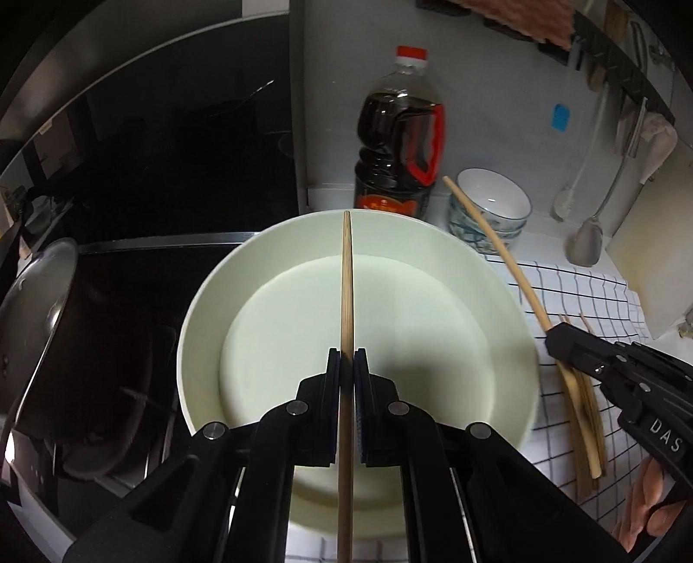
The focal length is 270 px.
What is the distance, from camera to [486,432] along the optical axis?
0.062 metres

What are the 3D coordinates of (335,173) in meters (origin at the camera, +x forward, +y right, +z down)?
(0.375, -0.018, -0.175)

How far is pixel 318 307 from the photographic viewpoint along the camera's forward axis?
262 millimetres

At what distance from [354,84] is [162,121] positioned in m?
0.246

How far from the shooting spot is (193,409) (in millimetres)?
145

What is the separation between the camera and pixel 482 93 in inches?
9.99

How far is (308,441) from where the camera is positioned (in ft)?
0.216

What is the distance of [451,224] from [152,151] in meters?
0.425

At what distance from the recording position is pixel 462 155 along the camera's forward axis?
335 mm

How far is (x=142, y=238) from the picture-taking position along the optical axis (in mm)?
352

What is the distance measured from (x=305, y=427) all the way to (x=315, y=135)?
1.189 ft

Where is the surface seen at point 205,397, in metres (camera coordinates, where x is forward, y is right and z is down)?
(0.175, -0.110, 0.084)

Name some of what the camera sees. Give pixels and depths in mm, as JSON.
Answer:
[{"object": "white round bowl", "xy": [208, 303], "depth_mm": 205}]

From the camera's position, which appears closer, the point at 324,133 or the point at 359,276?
the point at 359,276

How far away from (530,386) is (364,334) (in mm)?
156

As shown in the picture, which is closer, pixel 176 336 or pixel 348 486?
pixel 348 486

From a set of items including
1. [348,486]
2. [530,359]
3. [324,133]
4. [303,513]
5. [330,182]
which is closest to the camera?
[348,486]

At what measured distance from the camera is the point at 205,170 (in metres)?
0.275
